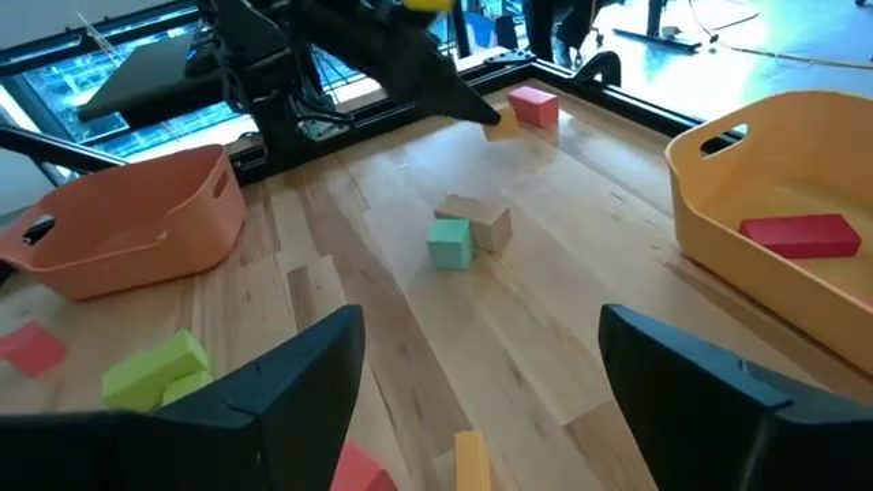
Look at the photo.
(1) State the distance between the gripper fingertips and the block at pixel (813, 236).
(A) 124.4cm
(B) 48.2cm
(C) 30.0cm
(D) 77.4cm
Solution: (C) 30.0cm
(2) L/R offset to the yellow tray at pixel (795, 171) from the tips?
(A) 26.2cm left
(B) 26.2cm right
Solution: (B) 26.2cm right
(3) How far does the TCP still need to travel forward to reach the level of the teal cube at pixel (450, 237)?
(A) 23.6cm
(B) 38.6cm
(C) 63.0cm
Solution: (A) 23.6cm
(4) How much do the fingers need to go left or right to get in line with the teal cube at pixel (450, 237), in cm?
Solution: 0.6cm left
(5) depth of the yellow tray at pixel (795, 171)
(A) 34.2cm
(B) 18.6cm
Solution: (A) 34.2cm
